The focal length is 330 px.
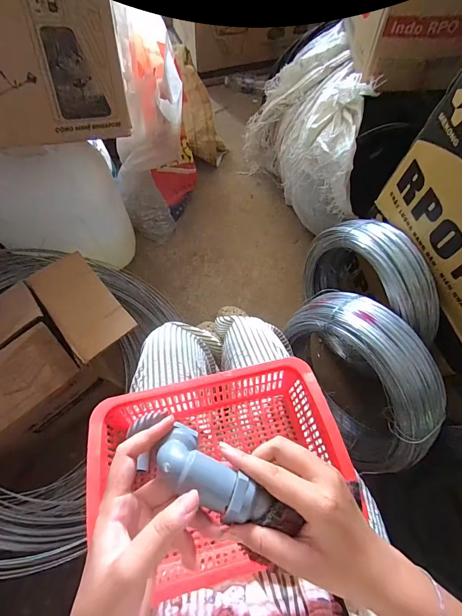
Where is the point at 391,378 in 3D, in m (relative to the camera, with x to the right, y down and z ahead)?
(0.316, 0.140, 0.646)

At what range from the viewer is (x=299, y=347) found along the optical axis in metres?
0.95

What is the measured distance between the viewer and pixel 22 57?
1.854 ft

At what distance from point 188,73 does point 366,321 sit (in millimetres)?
981

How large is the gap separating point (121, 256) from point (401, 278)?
32.28 inches

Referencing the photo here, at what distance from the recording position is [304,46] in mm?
1113

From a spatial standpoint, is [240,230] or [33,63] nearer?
[33,63]

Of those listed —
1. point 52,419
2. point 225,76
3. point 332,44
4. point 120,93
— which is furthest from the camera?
point 225,76

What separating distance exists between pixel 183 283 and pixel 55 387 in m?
0.56

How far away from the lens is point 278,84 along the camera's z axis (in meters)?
1.13

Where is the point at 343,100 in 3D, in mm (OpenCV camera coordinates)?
(311, -572, 905)

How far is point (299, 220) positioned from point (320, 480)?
42.28 inches

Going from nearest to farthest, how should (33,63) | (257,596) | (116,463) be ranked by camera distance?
(116,463), (257,596), (33,63)

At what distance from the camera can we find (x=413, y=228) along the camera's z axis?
0.75m

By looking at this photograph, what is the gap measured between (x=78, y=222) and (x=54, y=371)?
40.3 centimetres

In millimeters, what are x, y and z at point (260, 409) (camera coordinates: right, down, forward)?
(42, 143, 463)

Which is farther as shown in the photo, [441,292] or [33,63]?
[441,292]

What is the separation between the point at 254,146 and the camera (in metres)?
1.29

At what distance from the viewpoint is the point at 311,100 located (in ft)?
3.42

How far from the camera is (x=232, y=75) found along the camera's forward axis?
59.20 inches

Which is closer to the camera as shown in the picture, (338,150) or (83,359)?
(83,359)

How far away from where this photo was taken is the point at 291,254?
1170 mm

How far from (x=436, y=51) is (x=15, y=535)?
1.45m
